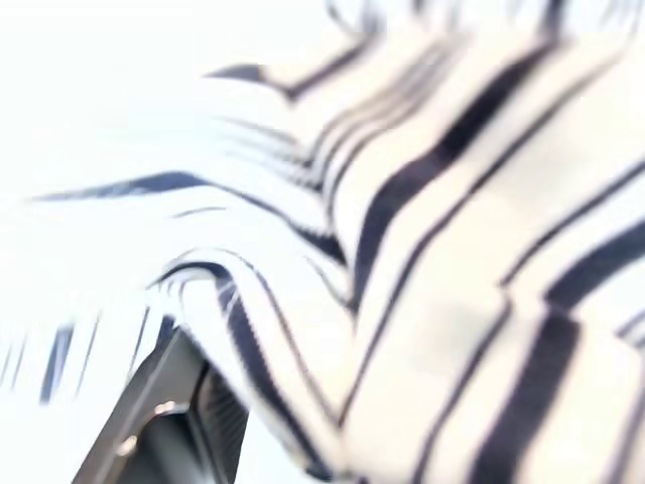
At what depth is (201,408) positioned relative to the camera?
5.6cm

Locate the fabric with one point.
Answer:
(454,252)

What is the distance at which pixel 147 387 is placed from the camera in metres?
0.056

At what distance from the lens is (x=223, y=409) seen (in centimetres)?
6.3

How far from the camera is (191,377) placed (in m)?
0.057

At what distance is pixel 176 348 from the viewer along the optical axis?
62 millimetres
